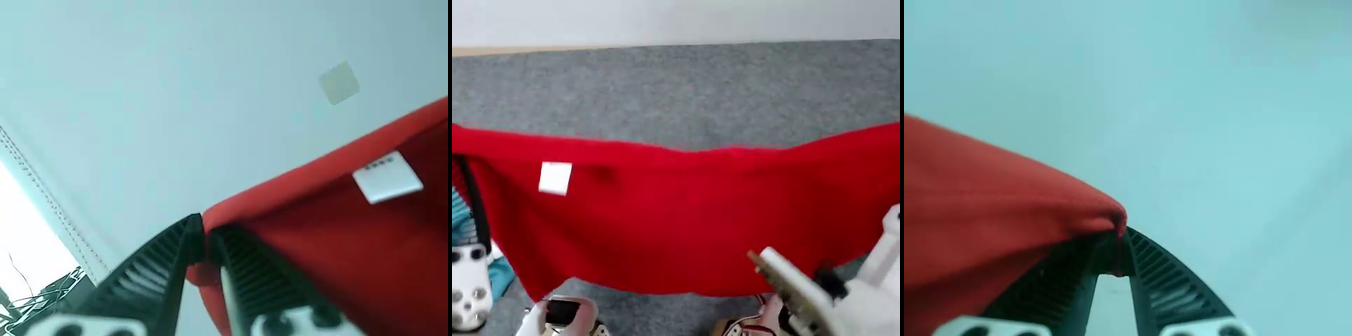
**Question:** Which one is less deep in the scene, the spot at pixel 31,256 or the spot at pixel 221,152? Use a full sentence.
**Answer:** Of the spot at pixel 221,152 and the spot at pixel 31,256, the one nearer the lens is the spot at pixel 221,152.

**Question:** Say how far the spot at pixel 220,55 is from the spot at pixel 221,152. [centimetres] Use a full sentence.
**Answer:** The segment joining the spot at pixel 220,55 and the spot at pixel 221,152 has a length of 17.6 cm.

**Question:** How much distance separates the camera from the spot at pixel 356,111? [centimetres] Use a full sentence.
**Answer:** The spot at pixel 356,111 is at a depth of 57.9 cm.

**Question:** distance camera the spot at pixel 93,232
[centimetres] Use a full sentence.
**Answer:** The spot at pixel 93,232 is at a depth of 57.8 cm.

